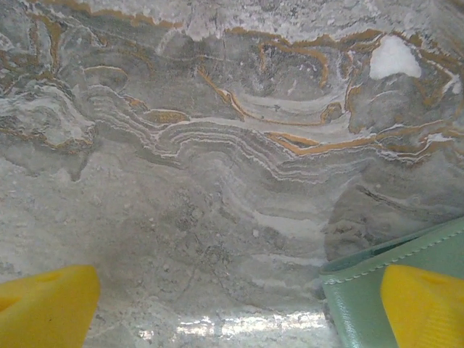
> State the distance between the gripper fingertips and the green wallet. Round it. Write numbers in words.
Four centimetres.
